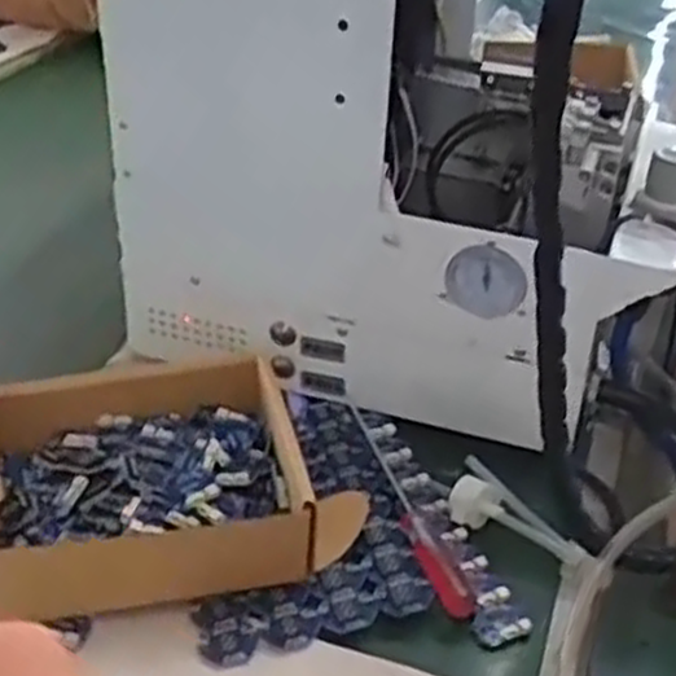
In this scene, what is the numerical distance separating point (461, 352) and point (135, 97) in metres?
0.236

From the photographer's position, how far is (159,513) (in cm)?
52.8

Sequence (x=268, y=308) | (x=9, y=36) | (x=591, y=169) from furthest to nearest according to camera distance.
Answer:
(x=9, y=36), (x=268, y=308), (x=591, y=169)

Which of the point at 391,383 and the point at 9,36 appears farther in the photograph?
the point at 9,36

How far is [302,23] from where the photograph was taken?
20.42 inches

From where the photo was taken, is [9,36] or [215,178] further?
[9,36]

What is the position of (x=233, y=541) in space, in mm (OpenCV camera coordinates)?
(-52, 101, 511)

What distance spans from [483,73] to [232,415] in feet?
0.815

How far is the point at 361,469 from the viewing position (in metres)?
0.597

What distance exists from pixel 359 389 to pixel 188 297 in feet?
0.398

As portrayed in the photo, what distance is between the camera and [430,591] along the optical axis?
20.61 inches

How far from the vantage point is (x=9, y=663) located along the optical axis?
0.167 metres

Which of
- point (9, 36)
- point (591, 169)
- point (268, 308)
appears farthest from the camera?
point (9, 36)

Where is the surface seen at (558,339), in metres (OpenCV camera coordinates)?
(0.086, 0.001, 0.394)

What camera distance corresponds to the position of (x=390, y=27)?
0.500 m

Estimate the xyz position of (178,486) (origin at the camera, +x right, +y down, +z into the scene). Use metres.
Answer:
(-0.083, 0.077, 0.536)

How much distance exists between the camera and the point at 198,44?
0.545m

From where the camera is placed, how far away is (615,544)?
502 millimetres

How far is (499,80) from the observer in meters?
0.589

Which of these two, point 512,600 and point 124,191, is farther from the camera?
point 124,191

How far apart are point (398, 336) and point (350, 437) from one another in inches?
2.65

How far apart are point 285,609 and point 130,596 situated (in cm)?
7.7

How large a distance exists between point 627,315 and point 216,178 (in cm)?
25.0
